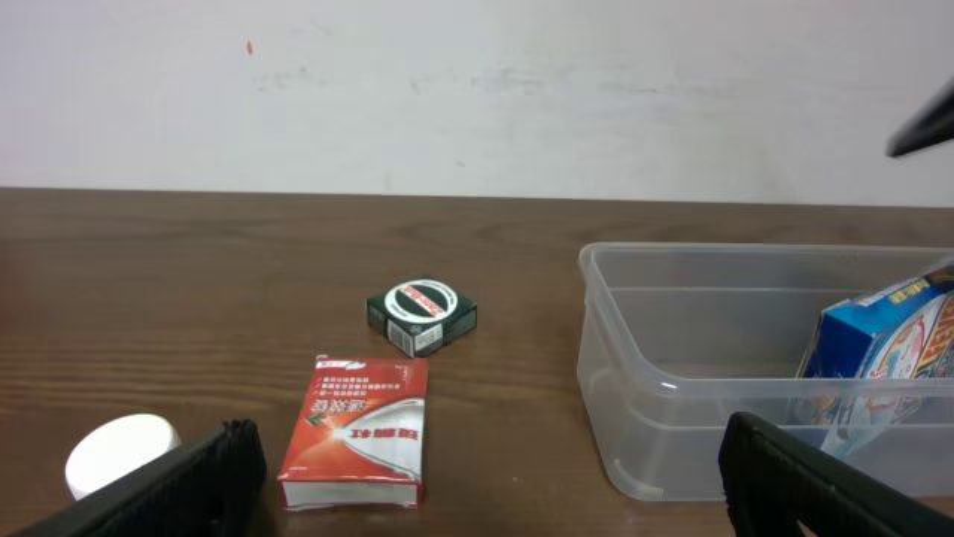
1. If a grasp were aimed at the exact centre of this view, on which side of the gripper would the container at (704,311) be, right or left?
right
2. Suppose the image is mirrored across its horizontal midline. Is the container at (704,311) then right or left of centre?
right
